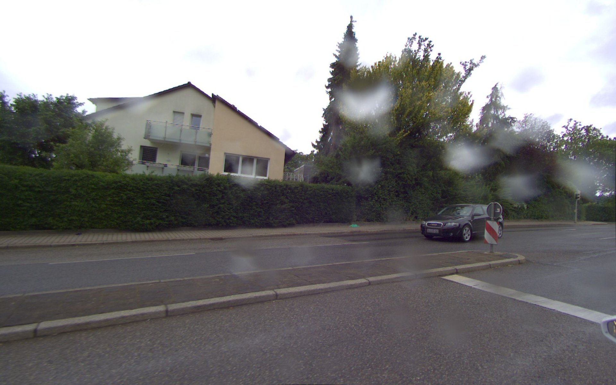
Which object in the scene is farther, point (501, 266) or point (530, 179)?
point (530, 179)

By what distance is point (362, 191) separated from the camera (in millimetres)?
18469

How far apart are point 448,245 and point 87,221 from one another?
12328 millimetres

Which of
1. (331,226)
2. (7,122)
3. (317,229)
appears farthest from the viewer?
(7,122)

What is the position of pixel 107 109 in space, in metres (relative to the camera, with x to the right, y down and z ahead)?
(-14.39, -5.82, 22.45)

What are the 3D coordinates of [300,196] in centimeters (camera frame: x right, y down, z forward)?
(-48, 9, 1592)

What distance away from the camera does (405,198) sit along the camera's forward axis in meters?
21.5

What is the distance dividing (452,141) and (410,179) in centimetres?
359

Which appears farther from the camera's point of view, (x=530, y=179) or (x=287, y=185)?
(x=530, y=179)

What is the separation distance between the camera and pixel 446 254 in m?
8.75

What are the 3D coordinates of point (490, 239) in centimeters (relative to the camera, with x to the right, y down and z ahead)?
(480, 115, 840)

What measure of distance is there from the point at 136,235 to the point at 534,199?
31400 millimetres

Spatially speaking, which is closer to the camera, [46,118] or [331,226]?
[331,226]

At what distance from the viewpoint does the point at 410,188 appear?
20408 mm

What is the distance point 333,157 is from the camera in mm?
18467

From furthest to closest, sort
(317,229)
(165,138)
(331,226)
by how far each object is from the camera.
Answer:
1. (165,138)
2. (331,226)
3. (317,229)

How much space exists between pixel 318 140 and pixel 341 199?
10554 mm

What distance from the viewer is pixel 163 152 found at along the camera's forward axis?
23153 millimetres

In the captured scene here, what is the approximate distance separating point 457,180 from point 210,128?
698 inches

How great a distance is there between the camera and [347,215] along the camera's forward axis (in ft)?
57.2

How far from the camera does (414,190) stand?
20648 millimetres

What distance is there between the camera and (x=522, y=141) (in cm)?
2580

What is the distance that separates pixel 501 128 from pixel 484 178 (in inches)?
159
